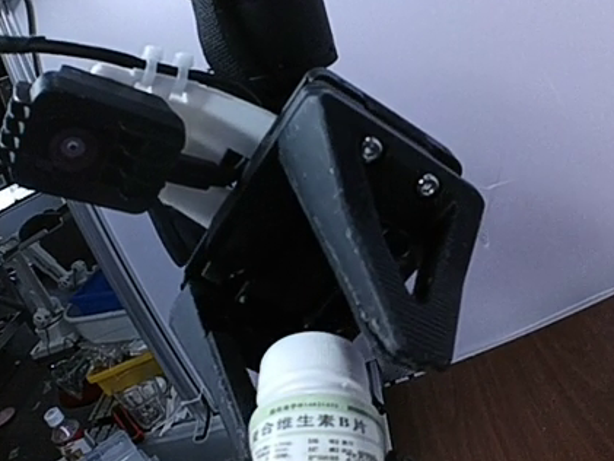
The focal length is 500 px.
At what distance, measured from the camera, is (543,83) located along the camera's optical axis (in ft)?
1.96

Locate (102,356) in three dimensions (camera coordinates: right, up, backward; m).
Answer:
(-0.417, -0.259, -0.934)

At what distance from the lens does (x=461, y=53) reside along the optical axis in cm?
58.7

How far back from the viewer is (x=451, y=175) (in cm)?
14.7

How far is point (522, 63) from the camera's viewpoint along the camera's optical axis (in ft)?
1.93

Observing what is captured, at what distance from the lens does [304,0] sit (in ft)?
0.66

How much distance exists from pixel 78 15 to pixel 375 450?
660mm

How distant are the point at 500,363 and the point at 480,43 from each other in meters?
0.43

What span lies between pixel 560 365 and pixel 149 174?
605mm

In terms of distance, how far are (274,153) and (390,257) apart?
56 millimetres

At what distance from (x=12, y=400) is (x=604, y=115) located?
141.86 inches

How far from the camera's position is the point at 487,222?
0.67 meters

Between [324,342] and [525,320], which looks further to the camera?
[525,320]

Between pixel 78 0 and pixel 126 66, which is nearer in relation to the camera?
pixel 126 66

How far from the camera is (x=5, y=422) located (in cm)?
262.3

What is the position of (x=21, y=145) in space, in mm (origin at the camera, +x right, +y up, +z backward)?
(-84, 24, -127)

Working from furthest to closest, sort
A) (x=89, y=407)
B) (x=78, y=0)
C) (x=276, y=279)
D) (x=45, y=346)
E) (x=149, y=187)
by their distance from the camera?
(x=45, y=346) → (x=89, y=407) → (x=78, y=0) → (x=276, y=279) → (x=149, y=187)

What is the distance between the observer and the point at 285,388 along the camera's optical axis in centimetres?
9.7

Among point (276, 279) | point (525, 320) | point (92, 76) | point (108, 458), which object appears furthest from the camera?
point (525, 320)

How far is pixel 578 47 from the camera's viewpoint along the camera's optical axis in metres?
0.58

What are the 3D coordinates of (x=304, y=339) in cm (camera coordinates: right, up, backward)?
(-0.1, -2.4, -10.9)

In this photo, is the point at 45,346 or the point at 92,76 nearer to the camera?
the point at 92,76

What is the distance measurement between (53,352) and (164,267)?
0.74 metres
